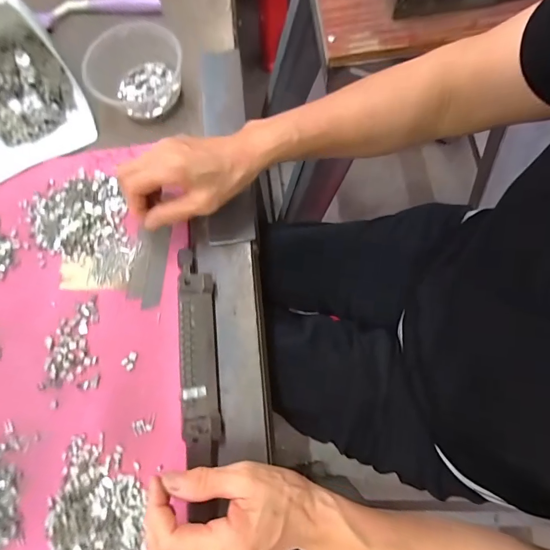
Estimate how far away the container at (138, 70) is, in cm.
40.4
